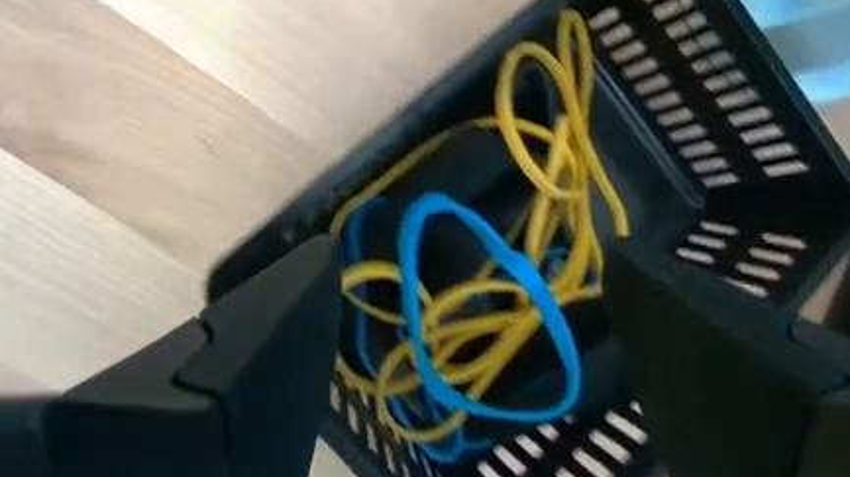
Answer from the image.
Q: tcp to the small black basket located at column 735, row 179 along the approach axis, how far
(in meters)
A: 0.101 m in the pointing direction.
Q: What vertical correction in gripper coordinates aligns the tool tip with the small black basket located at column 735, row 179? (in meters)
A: Go 0.026 m down.
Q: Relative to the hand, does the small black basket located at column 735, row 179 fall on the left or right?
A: The answer is right.
